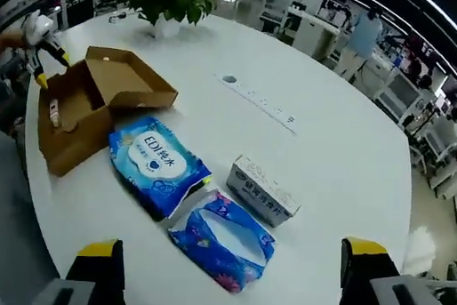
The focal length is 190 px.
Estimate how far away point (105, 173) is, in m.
0.29
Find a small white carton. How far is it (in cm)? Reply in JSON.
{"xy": [263, 195], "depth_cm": 26.7}
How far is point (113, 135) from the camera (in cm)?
28.0
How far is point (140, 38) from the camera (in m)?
0.64
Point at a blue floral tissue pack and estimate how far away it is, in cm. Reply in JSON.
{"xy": [218, 235], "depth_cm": 21.9}
